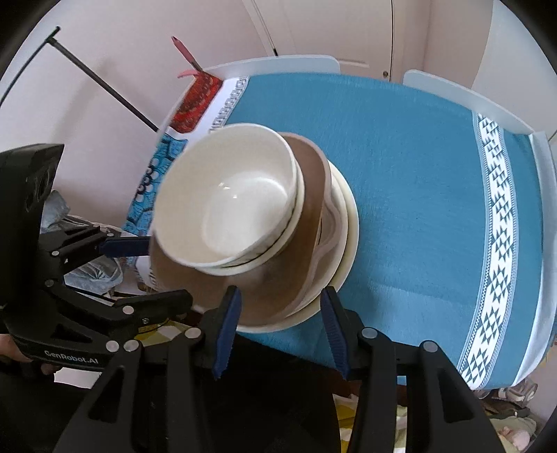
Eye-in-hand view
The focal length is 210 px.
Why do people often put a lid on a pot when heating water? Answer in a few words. To make it boil faster
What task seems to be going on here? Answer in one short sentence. A gripper is handling a stack of nested bowls on a table.
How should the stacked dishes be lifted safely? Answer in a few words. Slowly, keeping them level and steady
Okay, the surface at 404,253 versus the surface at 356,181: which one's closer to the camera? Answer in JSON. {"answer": "surface at 404,253"}
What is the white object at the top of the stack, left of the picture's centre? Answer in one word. Bowl
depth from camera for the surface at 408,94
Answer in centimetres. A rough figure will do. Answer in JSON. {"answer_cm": 20}
